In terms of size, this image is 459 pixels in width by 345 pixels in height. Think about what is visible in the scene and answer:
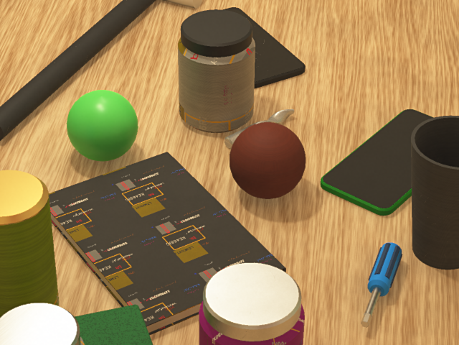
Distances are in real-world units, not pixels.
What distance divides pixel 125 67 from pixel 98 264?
0.330 m

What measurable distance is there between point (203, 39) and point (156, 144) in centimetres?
11.4

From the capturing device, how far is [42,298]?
1.001 m

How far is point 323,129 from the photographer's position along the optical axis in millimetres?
1254

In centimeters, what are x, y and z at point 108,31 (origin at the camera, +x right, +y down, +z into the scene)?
(-12.9, -14.9, 136.3)

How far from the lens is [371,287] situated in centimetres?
105.1

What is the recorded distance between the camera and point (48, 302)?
101.0cm

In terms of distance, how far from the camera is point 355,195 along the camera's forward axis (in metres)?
1.156

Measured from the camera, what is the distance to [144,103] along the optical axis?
50.71 inches

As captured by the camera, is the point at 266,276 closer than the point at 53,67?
Yes

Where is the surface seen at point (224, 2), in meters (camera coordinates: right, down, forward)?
(-0.006, -0.193, 1.457)

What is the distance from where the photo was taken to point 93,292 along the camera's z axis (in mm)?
1060

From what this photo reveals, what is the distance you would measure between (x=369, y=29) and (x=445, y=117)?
1.180ft

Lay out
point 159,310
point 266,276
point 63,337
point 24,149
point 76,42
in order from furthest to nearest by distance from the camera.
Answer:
point 76,42
point 24,149
point 159,310
point 266,276
point 63,337

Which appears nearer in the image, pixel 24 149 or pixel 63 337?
pixel 63 337

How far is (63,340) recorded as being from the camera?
839 mm

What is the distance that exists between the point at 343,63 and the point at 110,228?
0.369 metres
